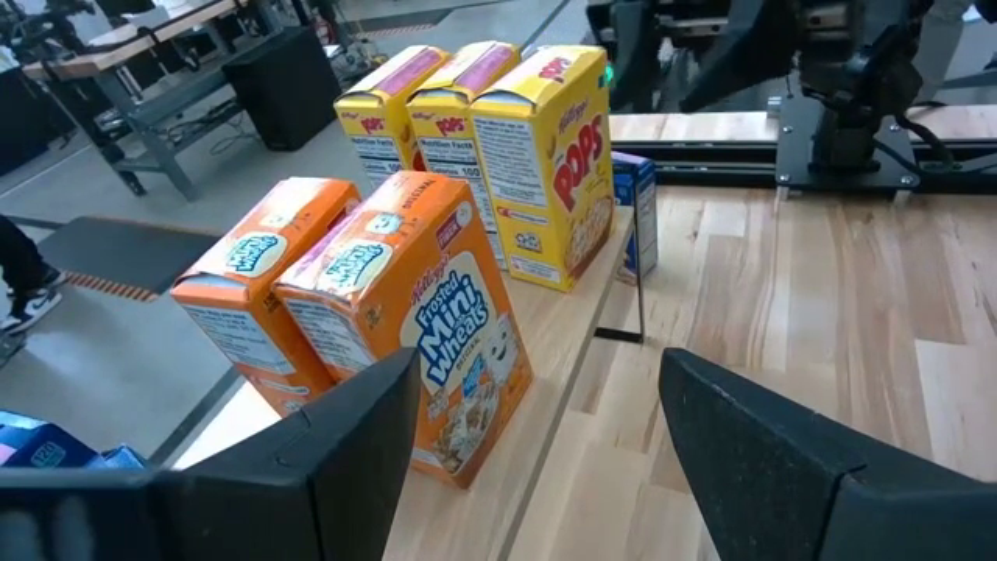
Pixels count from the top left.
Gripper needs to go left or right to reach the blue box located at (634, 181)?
It's right for the blue box located at (634, 181).
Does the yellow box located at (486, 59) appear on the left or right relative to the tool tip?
The yellow box located at (486, 59)? left.
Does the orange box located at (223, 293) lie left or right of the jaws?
I'd say left.
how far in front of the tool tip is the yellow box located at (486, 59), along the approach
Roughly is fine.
21 centimeters more.
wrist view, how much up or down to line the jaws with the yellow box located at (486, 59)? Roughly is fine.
Looks like 8 centimeters up.
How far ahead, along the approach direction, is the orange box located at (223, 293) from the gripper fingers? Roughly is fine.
About 7 centimeters.
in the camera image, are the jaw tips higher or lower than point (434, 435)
In the camera image, the jaw tips appear higher than point (434, 435).
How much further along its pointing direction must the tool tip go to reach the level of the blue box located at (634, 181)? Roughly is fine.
It's 34 centimeters.
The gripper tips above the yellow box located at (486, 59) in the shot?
No.
